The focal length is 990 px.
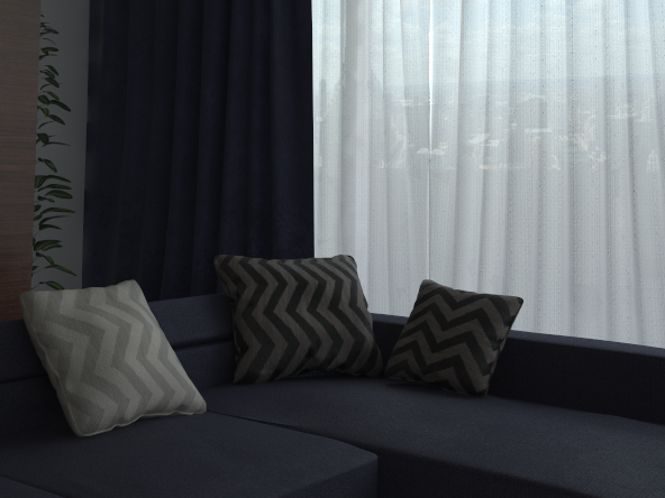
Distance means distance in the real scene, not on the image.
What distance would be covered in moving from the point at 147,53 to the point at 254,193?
110 cm

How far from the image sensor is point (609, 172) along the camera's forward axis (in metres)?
3.95

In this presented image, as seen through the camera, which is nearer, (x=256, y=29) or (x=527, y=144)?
(x=527, y=144)

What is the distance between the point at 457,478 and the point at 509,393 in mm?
880

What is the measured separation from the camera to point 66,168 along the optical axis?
5.51m

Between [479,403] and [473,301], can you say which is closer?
[479,403]

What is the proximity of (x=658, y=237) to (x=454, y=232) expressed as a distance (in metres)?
0.84

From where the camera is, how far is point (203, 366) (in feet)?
11.6

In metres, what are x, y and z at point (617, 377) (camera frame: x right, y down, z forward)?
(0.91, 0.40, 3.34)

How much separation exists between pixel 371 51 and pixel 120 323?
2109mm

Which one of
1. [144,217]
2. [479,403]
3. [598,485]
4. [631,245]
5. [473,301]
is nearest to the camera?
[598,485]

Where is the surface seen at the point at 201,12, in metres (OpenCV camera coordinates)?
(-0.69, -1.24, 5.12)

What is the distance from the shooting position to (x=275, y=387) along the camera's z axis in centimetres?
346

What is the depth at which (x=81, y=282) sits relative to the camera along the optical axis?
5.67 meters

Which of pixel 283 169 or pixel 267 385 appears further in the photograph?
pixel 283 169

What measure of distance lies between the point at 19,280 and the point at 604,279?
2343mm

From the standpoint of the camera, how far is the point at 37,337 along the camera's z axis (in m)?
2.84

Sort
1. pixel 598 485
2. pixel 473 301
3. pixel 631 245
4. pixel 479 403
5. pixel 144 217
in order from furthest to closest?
pixel 144 217 → pixel 631 245 → pixel 473 301 → pixel 479 403 → pixel 598 485

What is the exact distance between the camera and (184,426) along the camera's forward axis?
291 centimetres

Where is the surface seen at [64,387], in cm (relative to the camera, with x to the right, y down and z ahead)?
(-74, 38, 279)

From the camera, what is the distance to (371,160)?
4584mm

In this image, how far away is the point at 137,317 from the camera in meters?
3.03

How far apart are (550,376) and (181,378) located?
1.25m
